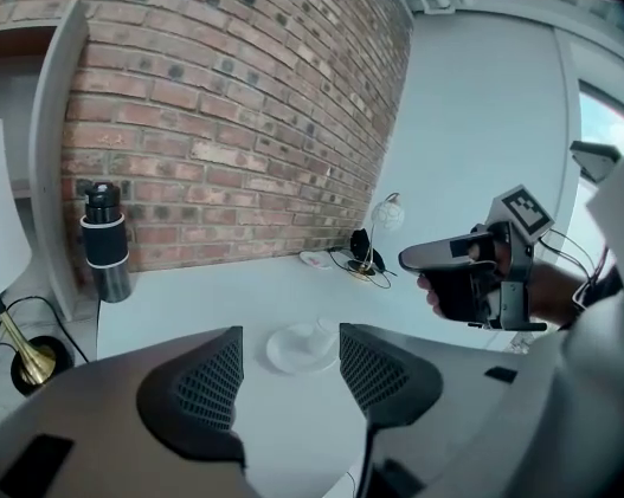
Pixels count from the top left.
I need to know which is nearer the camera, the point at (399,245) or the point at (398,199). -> The point at (398,199)
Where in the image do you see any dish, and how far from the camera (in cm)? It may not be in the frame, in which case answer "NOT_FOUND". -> (295,353), 35.1 centimeters
